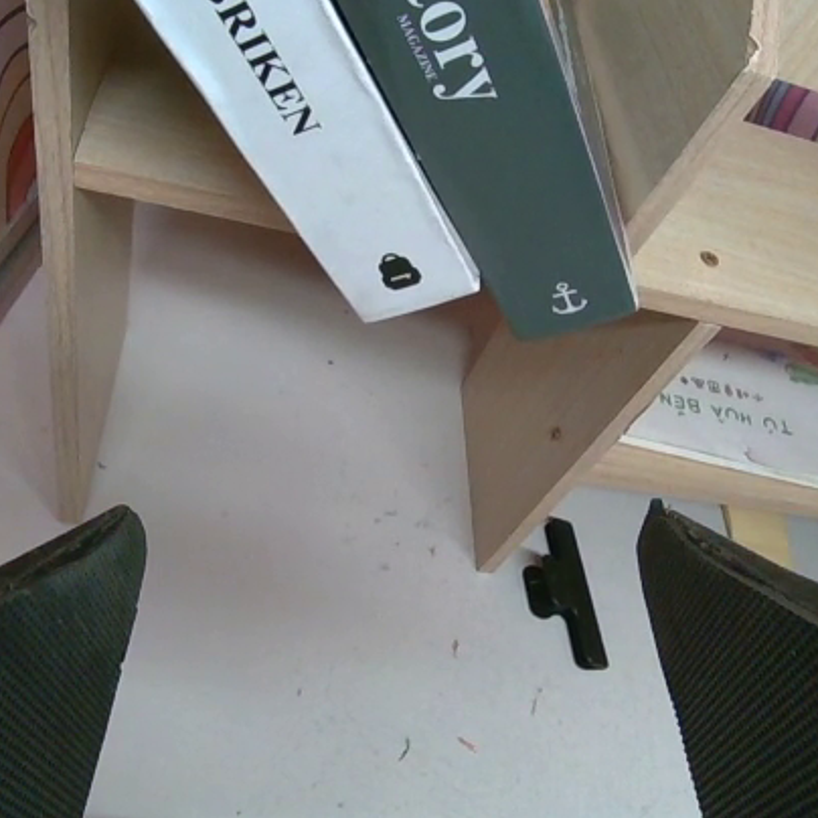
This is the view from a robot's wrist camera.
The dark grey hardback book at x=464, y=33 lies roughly 11cm from the fingertips.
